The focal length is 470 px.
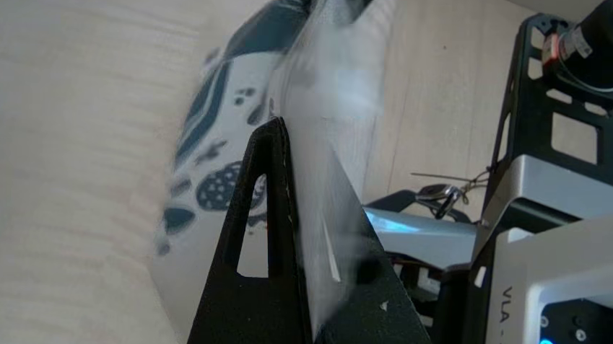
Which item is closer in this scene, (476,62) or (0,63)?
(0,63)

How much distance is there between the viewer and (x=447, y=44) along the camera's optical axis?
1.35 metres

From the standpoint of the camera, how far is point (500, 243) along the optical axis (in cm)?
50.0

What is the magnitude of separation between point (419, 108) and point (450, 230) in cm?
44.4

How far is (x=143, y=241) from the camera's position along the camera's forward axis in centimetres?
23.5

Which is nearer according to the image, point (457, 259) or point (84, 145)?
point (84, 145)

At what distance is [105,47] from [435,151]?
103.7cm

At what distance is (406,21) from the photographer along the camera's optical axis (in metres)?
1.32

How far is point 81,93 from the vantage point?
0.25 metres

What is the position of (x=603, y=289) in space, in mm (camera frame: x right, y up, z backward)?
(228, -91, -403)

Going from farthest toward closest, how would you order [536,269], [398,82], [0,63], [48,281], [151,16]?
[398,82]
[536,269]
[151,16]
[0,63]
[48,281]

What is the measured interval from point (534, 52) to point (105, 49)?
1.708ft

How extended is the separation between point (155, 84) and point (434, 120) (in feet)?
3.47

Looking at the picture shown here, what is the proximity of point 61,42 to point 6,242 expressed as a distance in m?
0.12

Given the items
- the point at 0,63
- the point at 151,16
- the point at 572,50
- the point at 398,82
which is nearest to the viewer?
the point at 0,63

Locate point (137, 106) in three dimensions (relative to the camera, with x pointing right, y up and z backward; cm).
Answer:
(-9.8, 3.8, -26.0)

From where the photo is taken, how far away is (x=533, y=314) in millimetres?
441

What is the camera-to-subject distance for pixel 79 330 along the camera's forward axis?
21.0cm

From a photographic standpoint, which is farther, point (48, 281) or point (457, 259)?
point (457, 259)

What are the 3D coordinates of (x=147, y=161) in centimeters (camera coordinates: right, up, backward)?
(-8.8, 0.6, -25.1)

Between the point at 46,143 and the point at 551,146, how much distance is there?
1.676 ft

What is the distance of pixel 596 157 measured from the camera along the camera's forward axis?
57.4 cm

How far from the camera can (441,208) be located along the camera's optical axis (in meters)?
0.62
